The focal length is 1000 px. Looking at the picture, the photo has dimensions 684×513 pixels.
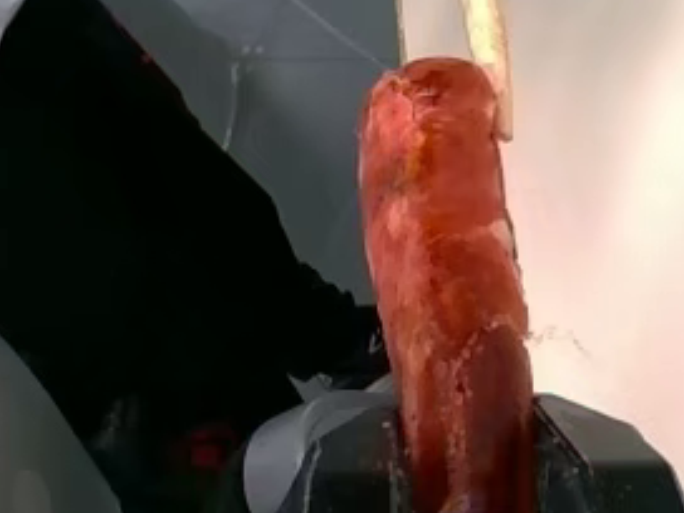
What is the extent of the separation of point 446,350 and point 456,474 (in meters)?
0.011

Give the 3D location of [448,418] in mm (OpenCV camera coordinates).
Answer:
(10, 15, 88)

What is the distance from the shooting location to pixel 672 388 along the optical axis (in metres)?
0.252

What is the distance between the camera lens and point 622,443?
82mm

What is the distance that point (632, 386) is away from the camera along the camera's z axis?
260 millimetres

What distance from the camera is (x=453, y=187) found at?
99mm

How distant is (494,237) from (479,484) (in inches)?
0.97

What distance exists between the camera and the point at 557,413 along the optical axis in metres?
0.090

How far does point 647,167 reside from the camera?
0.293 m

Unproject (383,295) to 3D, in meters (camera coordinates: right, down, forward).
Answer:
(0.004, 0.004, 0.099)

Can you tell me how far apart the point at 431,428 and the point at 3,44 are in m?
0.737

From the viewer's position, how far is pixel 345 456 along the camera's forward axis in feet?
0.270

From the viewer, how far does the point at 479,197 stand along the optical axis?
0.099m

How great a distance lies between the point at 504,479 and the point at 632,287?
201mm

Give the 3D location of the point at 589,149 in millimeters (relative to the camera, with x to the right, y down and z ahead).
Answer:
(78, -33, 311)

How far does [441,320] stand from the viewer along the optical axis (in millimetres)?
91
